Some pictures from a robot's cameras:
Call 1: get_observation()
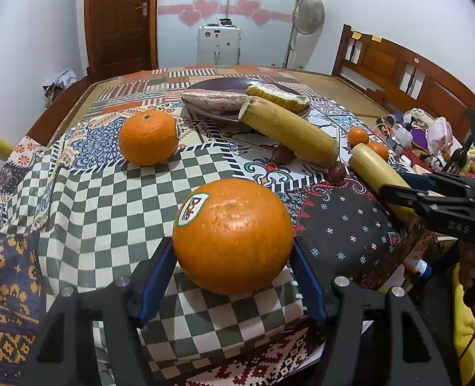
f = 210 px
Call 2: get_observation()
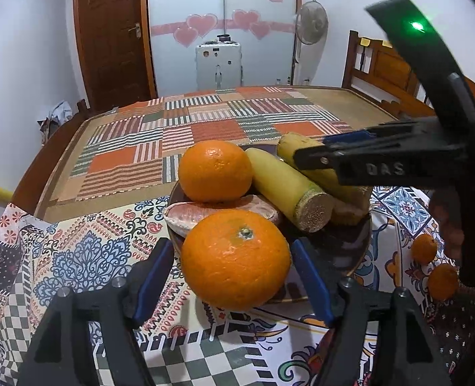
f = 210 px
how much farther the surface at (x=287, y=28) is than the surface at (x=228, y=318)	1.45 m
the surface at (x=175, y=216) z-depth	0.16 m
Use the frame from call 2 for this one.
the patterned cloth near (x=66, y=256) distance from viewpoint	0.16 m
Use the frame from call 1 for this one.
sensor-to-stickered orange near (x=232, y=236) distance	0.09 m
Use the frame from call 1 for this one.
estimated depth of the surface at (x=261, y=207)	0.10 m
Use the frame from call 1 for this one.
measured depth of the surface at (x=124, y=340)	0.04 m
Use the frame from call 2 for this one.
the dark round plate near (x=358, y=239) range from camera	0.16 m
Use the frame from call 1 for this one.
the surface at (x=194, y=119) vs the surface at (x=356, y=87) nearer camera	the surface at (x=194, y=119)
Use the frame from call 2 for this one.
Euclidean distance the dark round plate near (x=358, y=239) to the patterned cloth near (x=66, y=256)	0.30 m
